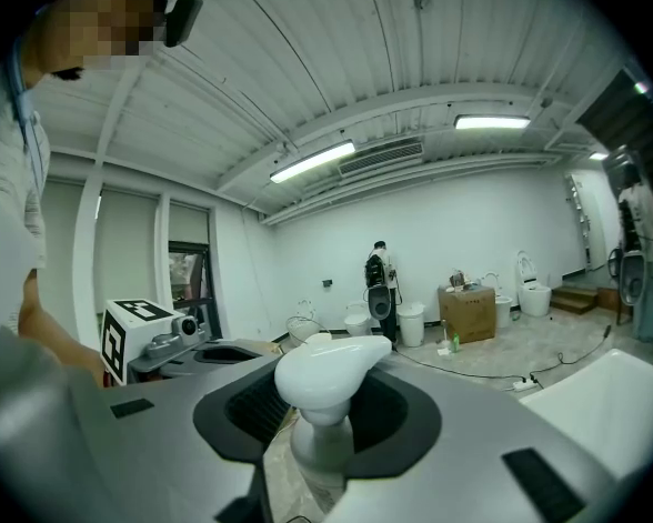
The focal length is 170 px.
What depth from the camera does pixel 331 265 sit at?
313.6 cm

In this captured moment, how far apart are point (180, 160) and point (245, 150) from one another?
865mm

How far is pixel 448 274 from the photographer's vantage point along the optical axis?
2394 mm

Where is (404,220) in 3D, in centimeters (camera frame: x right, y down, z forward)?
(133.0, -70.5, 269.5)

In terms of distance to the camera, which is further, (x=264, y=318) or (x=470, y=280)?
(x=264, y=318)

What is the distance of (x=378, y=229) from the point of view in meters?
2.852

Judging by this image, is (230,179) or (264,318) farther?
(264,318)

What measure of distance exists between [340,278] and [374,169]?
192.8 centimetres

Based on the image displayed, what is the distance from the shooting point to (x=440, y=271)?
244.2 cm

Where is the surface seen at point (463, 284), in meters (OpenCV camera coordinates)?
(2.042, 0.322, 2.100)

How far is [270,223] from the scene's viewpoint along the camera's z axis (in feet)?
11.027

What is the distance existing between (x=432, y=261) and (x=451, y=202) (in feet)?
3.502

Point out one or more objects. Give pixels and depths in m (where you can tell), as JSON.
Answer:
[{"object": "white bathtub", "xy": [616, 395]}, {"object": "person", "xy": [381, 273], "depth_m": 2.190}]

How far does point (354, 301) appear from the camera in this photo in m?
2.895

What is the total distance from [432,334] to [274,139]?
3395mm

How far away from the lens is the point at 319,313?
125.27 inches

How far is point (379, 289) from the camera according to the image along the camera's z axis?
2.218m

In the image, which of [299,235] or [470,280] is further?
[299,235]
